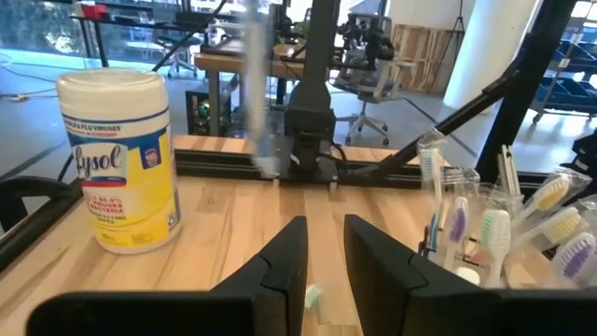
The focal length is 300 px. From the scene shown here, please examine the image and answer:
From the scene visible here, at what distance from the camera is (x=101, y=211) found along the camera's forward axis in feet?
1.141

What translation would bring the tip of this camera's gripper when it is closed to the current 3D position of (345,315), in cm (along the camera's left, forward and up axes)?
(-4.0, 22.5, -14.3)

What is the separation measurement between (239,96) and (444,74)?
3588mm

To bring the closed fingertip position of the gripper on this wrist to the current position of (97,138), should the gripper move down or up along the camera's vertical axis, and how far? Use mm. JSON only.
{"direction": "up", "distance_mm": 52}

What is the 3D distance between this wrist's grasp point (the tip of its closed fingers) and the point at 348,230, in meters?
0.014

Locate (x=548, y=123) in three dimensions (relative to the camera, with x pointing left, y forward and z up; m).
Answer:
(-3.232, 3.898, 0.615)

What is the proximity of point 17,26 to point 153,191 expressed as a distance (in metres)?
5.013

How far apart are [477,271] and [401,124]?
335.9cm

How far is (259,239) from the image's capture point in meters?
0.432

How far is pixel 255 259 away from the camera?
71 millimetres

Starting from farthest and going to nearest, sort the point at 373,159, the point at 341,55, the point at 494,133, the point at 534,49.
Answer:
the point at 341,55
the point at 373,159
the point at 494,133
the point at 534,49

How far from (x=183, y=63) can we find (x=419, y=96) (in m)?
3.459

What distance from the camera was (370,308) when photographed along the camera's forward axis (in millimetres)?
78

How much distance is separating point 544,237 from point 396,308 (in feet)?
0.805

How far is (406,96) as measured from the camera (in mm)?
4579

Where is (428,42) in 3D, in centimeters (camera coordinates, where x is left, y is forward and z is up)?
(-195.9, 458.4, 196.1)

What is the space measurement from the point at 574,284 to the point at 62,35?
16.581 ft

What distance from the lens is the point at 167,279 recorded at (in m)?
0.356

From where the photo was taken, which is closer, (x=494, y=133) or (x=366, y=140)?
(x=494, y=133)

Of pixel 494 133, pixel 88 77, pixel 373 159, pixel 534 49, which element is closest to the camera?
pixel 88 77

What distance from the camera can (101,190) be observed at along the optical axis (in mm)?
333

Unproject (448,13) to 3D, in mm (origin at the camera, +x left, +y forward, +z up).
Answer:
(-2173, 4399, 2312)

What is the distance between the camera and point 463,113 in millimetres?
534

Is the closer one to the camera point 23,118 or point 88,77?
point 88,77

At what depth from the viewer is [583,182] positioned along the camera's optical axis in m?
0.233

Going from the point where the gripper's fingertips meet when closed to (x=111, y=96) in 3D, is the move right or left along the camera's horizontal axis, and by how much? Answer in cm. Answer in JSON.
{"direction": "left", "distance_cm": 19.4}
